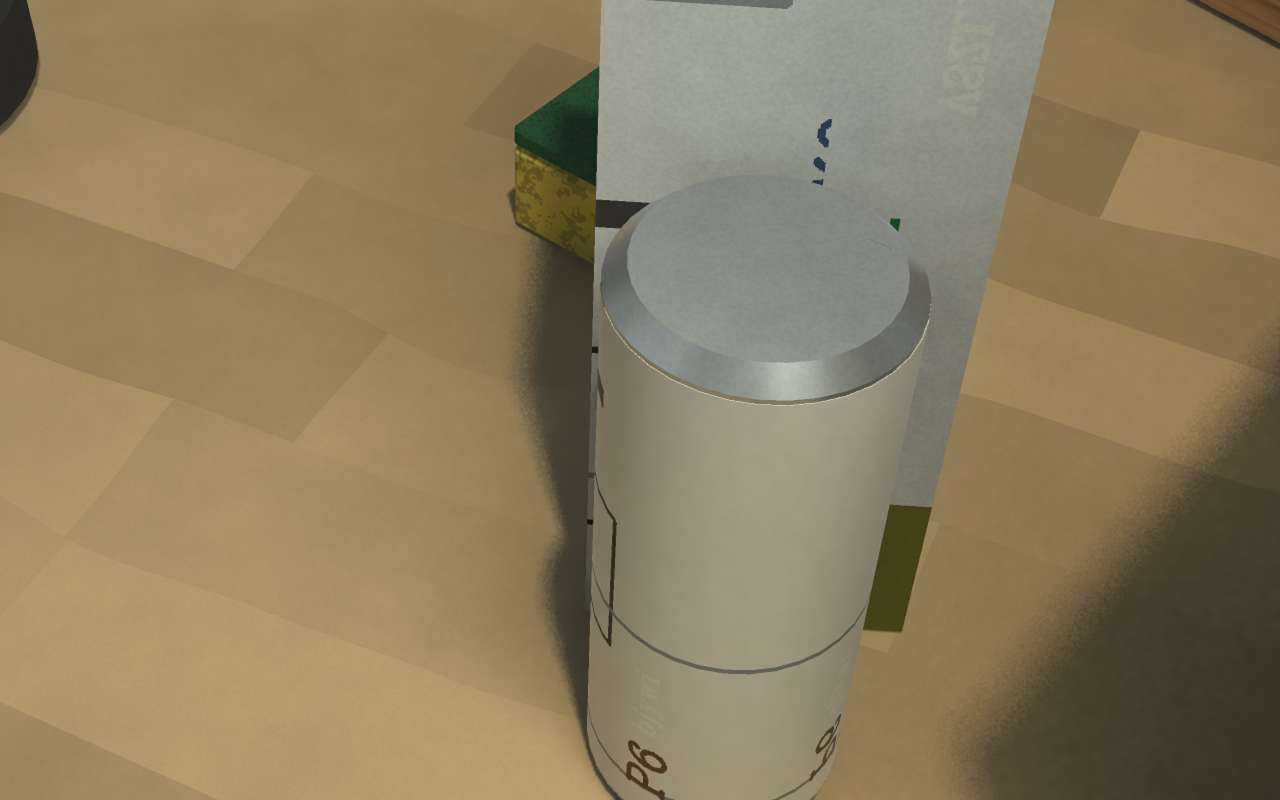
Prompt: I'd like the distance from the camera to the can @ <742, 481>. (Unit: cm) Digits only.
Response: 27.7

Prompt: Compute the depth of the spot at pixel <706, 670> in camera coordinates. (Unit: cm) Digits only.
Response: 31.4

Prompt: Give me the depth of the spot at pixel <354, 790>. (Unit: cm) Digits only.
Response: 36.3

